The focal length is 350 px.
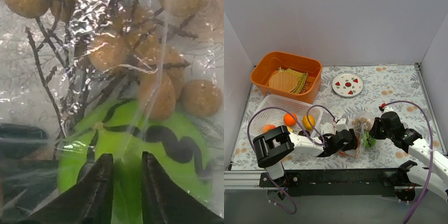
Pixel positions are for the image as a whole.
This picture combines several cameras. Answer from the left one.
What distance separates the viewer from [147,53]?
174 millimetres

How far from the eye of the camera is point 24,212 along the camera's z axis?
203 millimetres

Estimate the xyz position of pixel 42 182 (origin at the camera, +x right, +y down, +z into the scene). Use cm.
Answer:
(-4.0, 4.1, 20.1)

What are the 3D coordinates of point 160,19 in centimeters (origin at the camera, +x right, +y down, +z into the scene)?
(2.5, -4.8, 18.0)

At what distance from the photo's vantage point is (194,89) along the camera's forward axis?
0.187 metres

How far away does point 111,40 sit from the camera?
0.176 metres

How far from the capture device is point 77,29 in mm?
184

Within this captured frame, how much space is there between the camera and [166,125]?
162 mm

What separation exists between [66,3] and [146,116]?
74 millimetres

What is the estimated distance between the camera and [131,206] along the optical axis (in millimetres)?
137

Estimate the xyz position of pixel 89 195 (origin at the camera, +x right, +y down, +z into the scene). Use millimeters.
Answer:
(-6, 23, 96)

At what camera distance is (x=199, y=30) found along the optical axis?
0.192 meters

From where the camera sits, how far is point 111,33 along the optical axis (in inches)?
6.94
